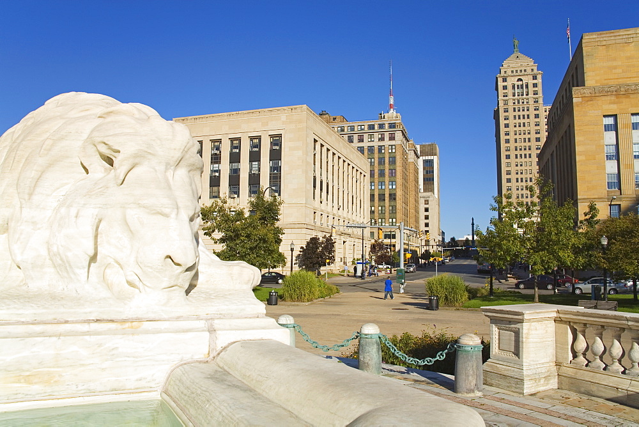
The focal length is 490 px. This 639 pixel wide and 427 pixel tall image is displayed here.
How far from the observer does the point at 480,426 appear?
3.04 metres

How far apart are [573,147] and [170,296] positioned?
5917cm

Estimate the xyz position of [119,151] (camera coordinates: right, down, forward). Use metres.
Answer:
(-2.64, -0.82, 6.46)

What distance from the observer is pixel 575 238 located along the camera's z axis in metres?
23.8

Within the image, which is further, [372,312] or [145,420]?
[372,312]

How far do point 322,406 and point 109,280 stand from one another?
12.9 ft

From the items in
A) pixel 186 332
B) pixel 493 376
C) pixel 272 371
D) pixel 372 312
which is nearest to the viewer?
pixel 272 371

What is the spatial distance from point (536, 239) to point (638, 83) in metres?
39.9

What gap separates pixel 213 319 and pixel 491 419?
352 cm

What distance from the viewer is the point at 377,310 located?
74.6ft

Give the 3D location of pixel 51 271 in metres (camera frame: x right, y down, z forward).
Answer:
(-3.60, 0.78, 6.55)

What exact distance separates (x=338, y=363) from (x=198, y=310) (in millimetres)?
2445

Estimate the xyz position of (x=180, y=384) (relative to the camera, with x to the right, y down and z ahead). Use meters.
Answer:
(-1.50, 1.84, 5.26)

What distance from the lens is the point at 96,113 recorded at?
7586mm

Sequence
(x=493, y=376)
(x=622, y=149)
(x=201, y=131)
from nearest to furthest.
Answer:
(x=493, y=376) < (x=622, y=149) < (x=201, y=131)

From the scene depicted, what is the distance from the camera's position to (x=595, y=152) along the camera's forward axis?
174 feet

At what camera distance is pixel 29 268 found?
654 cm

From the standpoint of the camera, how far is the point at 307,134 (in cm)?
5925

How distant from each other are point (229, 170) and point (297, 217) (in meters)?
11.9

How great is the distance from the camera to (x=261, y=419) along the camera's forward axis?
143 inches

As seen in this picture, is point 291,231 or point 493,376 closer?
point 493,376

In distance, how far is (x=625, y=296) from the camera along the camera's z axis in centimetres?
3089

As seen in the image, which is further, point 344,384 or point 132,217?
point 132,217
